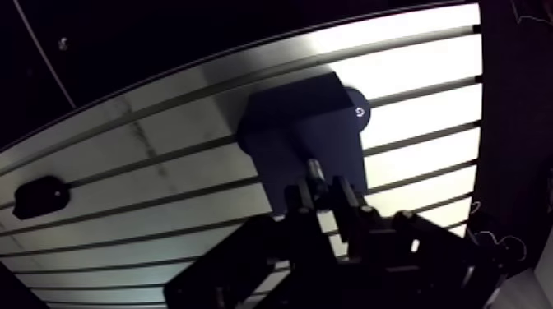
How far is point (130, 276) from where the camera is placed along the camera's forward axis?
416mm

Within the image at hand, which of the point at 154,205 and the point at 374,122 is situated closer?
the point at 374,122

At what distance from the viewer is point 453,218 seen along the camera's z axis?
1.127 ft

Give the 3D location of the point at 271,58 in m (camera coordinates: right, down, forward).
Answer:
(0.005, -0.079, 0.244)

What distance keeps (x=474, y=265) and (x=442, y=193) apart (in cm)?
26.0

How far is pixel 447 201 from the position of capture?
13.05 inches

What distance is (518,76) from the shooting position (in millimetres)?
1190

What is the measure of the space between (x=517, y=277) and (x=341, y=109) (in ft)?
10.570

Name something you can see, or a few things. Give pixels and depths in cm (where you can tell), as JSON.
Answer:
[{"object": "round dark disc", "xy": [357, 112]}, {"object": "dark blue block", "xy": [301, 131], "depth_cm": 20.1}]

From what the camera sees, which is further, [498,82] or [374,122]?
[498,82]

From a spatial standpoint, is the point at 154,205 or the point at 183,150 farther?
the point at 154,205

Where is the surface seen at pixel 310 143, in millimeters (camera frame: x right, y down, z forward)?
(30, -9, 205)

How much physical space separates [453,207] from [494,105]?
1.392 metres

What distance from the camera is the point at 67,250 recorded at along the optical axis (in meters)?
0.394

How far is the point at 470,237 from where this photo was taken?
176.0 cm

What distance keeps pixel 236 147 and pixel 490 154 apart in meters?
1.739

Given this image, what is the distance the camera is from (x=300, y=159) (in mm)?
211

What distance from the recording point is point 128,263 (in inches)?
15.62
